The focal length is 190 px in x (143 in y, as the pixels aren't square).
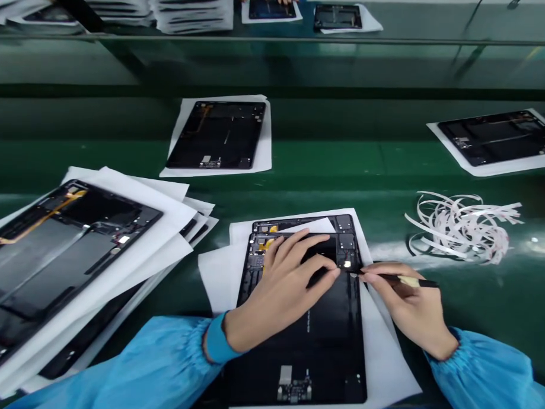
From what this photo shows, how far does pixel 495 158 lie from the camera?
0.836 feet

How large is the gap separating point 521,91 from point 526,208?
940 mm

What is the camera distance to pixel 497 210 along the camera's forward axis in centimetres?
18.0

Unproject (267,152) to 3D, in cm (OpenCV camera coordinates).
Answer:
(-0.6, -13.5, 37.4)

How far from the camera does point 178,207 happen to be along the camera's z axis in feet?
1.004

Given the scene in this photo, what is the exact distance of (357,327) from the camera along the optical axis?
21.4cm

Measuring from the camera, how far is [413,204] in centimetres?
25.9

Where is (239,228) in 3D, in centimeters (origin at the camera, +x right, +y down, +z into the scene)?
(-4.5, 4.9, 31.3)

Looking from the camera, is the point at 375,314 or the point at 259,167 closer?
the point at 375,314

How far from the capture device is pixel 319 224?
0.282 m

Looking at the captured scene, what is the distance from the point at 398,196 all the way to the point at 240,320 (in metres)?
0.303

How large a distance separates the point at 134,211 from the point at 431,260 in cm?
43.4

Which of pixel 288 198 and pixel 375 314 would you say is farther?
pixel 288 198

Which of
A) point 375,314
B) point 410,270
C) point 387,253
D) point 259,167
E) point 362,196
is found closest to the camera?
point 410,270

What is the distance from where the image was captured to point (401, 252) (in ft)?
0.788

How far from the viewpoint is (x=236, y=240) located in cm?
30.6

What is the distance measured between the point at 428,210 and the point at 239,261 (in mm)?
322

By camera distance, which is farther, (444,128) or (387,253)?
(444,128)

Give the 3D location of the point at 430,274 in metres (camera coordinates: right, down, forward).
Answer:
(0.223, 0.135, 0.216)

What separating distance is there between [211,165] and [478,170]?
19.85 inches

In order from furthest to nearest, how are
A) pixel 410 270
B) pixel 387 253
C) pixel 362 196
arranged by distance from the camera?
1. pixel 362 196
2. pixel 387 253
3. pixel 410 270

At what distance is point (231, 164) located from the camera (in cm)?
38.2

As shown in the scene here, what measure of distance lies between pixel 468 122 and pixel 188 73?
1074 mm
